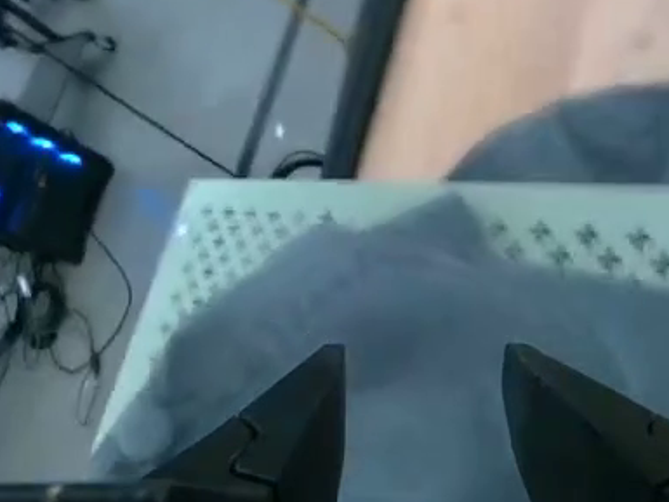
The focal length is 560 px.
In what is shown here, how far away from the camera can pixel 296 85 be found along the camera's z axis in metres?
1.973

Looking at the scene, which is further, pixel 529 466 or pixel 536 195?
pixel 536 195

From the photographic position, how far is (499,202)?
209 mm

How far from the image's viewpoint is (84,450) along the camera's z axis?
195.3 centimetres

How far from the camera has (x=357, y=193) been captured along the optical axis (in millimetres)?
251

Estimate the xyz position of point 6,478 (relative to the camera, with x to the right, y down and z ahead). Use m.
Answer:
(-1.229, 0.855, 2.151)

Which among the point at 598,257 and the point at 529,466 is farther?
the point at 598,257

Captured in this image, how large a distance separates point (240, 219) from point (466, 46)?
26.5cm

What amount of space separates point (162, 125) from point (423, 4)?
2.049 metres

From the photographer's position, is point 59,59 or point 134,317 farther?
point 59,59

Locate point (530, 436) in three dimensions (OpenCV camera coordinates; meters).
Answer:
(0.032, 0.030, 0.088)

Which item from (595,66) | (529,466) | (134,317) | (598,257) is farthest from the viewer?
(134,317)

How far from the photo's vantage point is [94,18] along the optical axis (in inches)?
123.42

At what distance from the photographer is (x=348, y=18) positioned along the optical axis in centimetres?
194.8

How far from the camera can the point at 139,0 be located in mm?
2899

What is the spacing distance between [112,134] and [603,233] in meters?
2.694

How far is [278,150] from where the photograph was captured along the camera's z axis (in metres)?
1.903

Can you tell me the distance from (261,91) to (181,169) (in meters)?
0.436

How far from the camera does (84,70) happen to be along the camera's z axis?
2936 millimetres

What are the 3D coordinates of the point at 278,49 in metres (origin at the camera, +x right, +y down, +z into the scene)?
(-0.201, -0.739, 2.096)

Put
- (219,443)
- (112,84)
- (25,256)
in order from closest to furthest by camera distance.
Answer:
(219,443) < (25,256) < (112,84)

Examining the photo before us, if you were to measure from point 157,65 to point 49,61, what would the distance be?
2.399 feet

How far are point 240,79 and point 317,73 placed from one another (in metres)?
0.383
